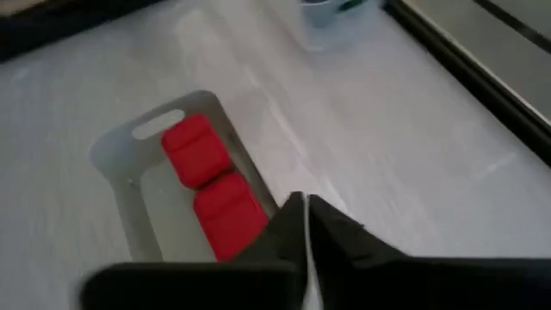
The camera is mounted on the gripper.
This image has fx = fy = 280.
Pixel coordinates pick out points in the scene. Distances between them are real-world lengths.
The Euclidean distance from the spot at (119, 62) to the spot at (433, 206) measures 485 mm.
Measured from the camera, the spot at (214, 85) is 400 mm away.
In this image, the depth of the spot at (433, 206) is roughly 297 mm.
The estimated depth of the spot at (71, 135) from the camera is 385 mm.
